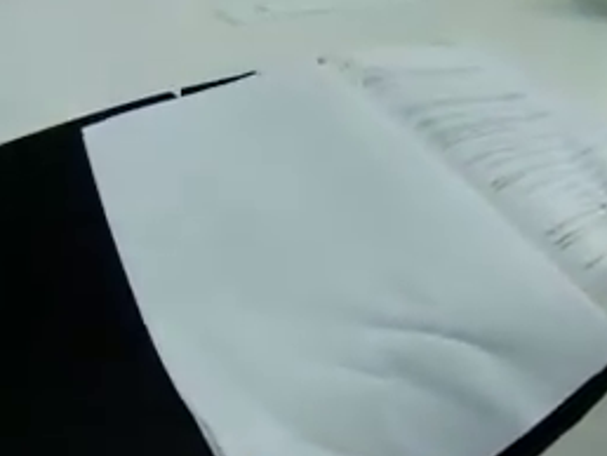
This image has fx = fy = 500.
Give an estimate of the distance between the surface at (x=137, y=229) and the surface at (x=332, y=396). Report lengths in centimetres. 13.1
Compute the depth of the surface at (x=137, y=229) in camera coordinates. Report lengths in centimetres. 24.4
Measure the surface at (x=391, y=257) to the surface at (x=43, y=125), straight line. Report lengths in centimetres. 26.1
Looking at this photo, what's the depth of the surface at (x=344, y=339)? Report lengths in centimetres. 20.0
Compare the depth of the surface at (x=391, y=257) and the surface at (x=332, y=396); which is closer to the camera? surface at (x=332, y=396)
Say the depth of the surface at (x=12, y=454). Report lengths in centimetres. 15.5
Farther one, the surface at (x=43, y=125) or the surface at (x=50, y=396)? surface at (x=43, y=125)
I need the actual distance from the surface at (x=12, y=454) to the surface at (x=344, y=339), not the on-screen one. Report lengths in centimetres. 14.5
